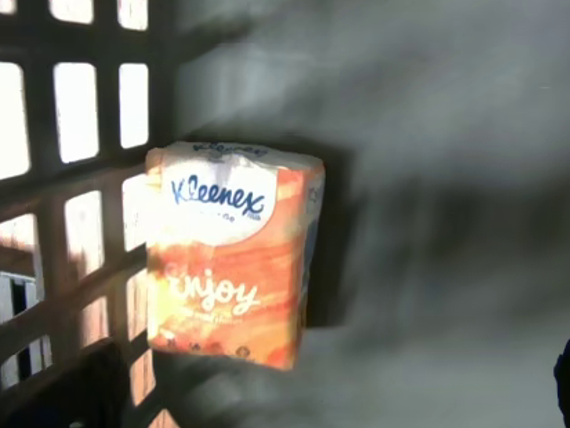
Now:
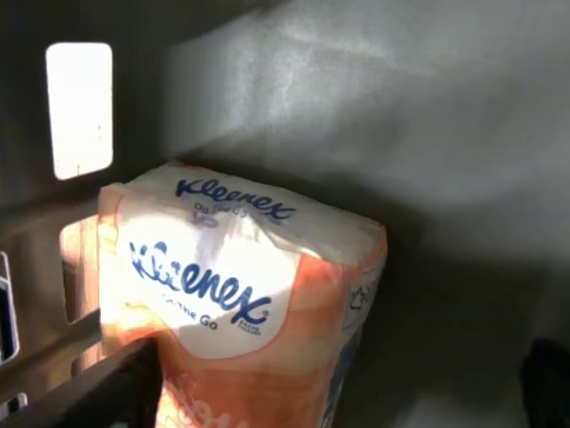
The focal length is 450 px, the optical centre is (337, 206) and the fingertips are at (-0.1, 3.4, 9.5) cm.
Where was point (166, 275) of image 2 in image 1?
[198, 195]
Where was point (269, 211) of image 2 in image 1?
[253, 152]
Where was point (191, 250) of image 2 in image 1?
[212, 177]
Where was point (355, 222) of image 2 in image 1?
[303, 156]
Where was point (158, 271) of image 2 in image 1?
[192, 193]
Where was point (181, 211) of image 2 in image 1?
[201, 157]
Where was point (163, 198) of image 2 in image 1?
[188, 152]
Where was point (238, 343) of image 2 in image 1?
[247, 227]
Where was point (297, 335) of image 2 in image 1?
[283, 215]
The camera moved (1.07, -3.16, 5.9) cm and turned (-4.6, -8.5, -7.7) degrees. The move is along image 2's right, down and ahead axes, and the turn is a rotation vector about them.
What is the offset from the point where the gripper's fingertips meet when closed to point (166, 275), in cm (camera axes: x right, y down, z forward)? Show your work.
Same point in image 1: (198, 195)
Lens distortion: small
Without the rotation = (198, 195) rotated by (4.6, 8.5, 7.7) degrees = (273, 146)
Disparity in y = 146 - 275 = -129 px
Pixels from centre = 146 - 206 = -60 px
Depth = (focal length * move down - pixels from centre * move ahead) / disparity = (450 * (-3.16) - (-60) * 5.9) / (-129) = (-1422 - (-354)) / (-129) = -1068 / (-129) = 8.3 cm
Right of the camera = (x - centre x) * depth / focal length = (166 - 337) * 8.3 / 450 = -3.2 cm
Down from the camera = (y - centre y) * depth / focal length = (275 - 206) * 8.3 / 450 = 1.3 cm
Offset = (right, down, depth) - fingertips = (-3.2, 1.3, 8.3) - (-0.1, 3.4, 9.5) = (-3.1, -2.1, -1.2) cm
Would the fingertips close on that exact spot? no
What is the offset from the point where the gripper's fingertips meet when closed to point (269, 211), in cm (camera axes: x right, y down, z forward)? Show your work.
Same point in image 1: (253, 152)
Lens distortion: small
Without the rotation = (253, 152) rotated by (4.6, 8.5, 7.7) degrees = (330, 110)
Disparity in y = 110 - 211 = -101 px
Pixels from centre = 110 - 206 = -96 px
Depth = (focal length * move down - pixels from centre * move ahead) / disparity = (450 * (-3.16) - (-96) * 5.9) / (-101) = (-1422 - (-566.4)) / (-101) = -855.6 / (-101) = 8.5 cm
Right of the camera = (x - centre x) * depth / focal length = (269 - 337) * 8.5 / 450 = -1.3 cm
Down from the camera = (y - centre y) * depth / focal length = (211 - 206) * 8.5 / 450 = 0.1 cm
Offset = (right, down, depth) - fingertips = (-1.3, 0.1, 8.5) - (-0.1, 3.4, 9.5) = (-1.2, -3.3, -1.0) cm
Would the fingertips close on that exact spot? no
